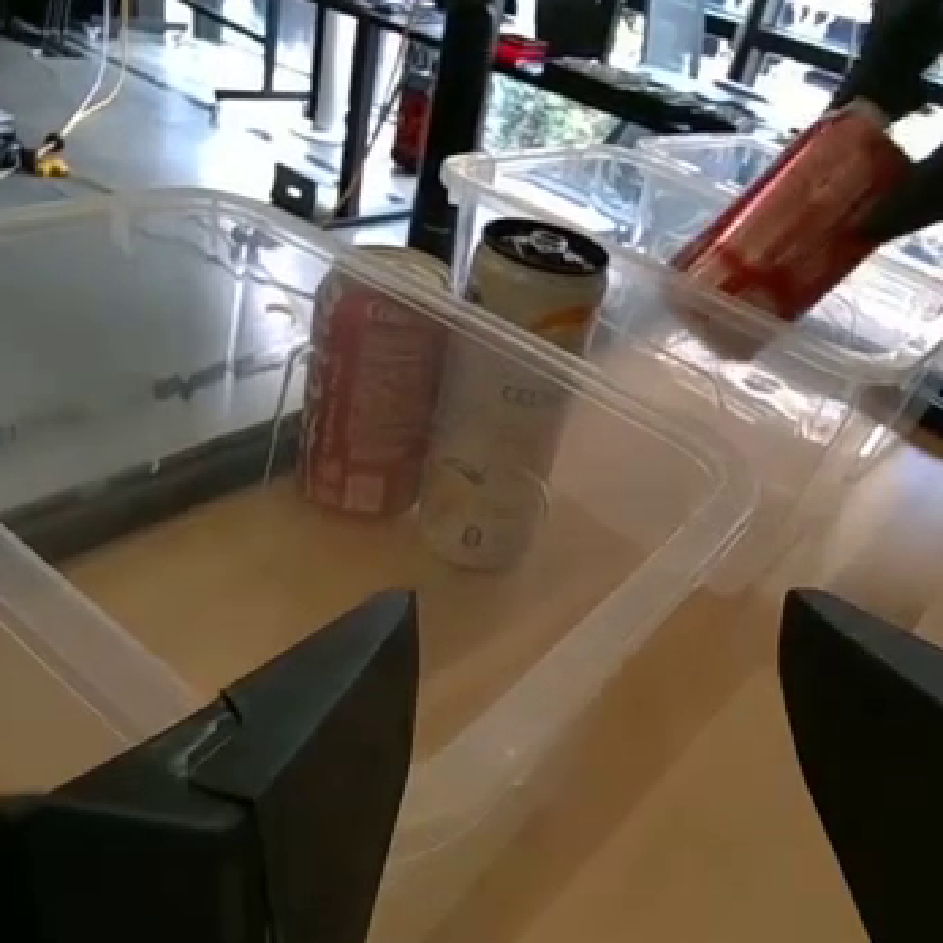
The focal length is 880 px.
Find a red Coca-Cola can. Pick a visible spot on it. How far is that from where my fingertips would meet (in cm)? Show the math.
Where the fingertips would meet: pixel (580, 633), depth ≈ 11.0 cm
Red Coca-Cola can: pixel (379, 343), depth ≈ 37.0 cm
Forward = object depth − fingertip depth = 37.0 − 11.0 = 26.0 cm
Right of the fingertips ≈ -6.0 cm
Down from the fingertips ≈ -7.6 cm
Total distance = √(forward² + right² + down²) = √(26.0² + (-6.0)² + (-7.6)²) = 27.7 cm
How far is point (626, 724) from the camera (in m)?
0.365
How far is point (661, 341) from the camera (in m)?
0.405
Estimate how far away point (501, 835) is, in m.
0.309
